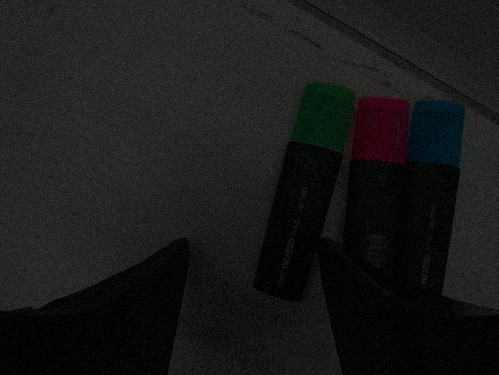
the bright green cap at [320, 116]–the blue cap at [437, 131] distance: 0.058 meters
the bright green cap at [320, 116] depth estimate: 0.147 meters
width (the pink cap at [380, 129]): 0.026 meters
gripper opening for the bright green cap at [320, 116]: 0.025 meters
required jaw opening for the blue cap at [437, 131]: 0.025 meters
